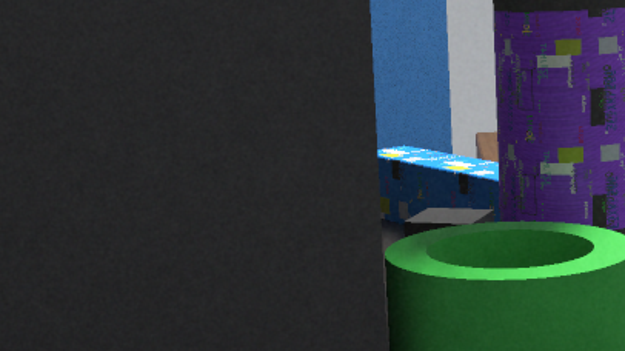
From the camera, how far is point (276, 293)?
approximately 54.5 cm
Depth estimate for point (487, 150), please.
approximately 269.9 cm
How far would I have to move to get from point (276, 293) to point (487, 136) in a straight line?
approximately 238.3 cm
At what distance from the camera does point (487, 136) appear?
approximately 288.9 cm
depth from camera for point (370, 59)
approximately 53.1 cm
depth from camera for point (585, 280)
approximately 54.0 cm
What depth does the camera see point (300, 128) at?
approximately 53.4 cm
